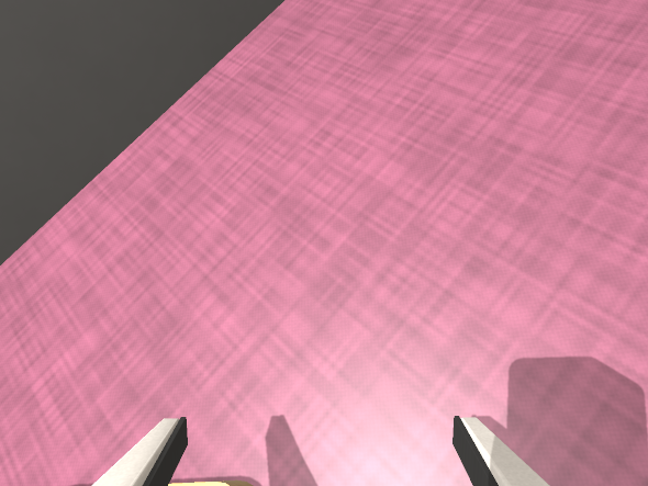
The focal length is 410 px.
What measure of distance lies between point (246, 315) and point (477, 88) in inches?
6.68

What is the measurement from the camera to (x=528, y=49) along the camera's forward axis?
8.86 inches

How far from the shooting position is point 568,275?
0.544 feet

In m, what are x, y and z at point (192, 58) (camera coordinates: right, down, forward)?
(-0.186, -0.262, 0.587)

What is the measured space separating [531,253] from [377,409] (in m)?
0.090

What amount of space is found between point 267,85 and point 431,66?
0.105 m

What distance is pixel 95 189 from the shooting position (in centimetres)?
27.6

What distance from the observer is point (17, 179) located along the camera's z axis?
508 millimetres

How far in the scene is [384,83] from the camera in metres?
0.244

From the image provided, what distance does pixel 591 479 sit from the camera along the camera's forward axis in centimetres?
13.5

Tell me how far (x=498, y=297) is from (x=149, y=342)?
0.542 feet

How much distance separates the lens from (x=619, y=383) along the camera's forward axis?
0.475 feet

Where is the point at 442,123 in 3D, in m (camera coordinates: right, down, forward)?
(0.062, -0.063, 0.219)

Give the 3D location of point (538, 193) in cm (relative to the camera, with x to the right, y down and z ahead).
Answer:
(9.6, -2.2, 18.5)

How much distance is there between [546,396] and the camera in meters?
0.149

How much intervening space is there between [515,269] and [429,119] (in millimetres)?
95

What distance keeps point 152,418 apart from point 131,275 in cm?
8.1

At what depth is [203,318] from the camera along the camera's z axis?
0.673ft
